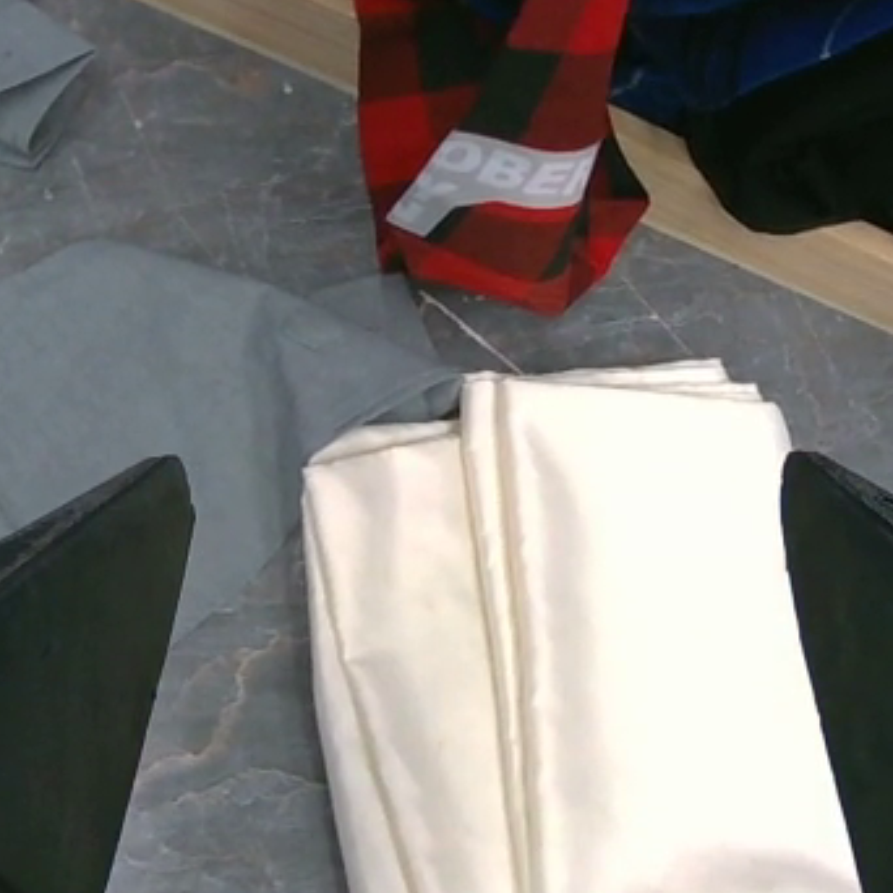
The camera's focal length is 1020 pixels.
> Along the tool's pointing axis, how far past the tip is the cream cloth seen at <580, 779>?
Approx. 40 mm
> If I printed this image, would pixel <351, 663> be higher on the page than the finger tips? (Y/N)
N
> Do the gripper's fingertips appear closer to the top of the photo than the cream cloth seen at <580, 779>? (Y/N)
Y
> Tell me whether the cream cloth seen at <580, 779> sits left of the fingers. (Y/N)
N
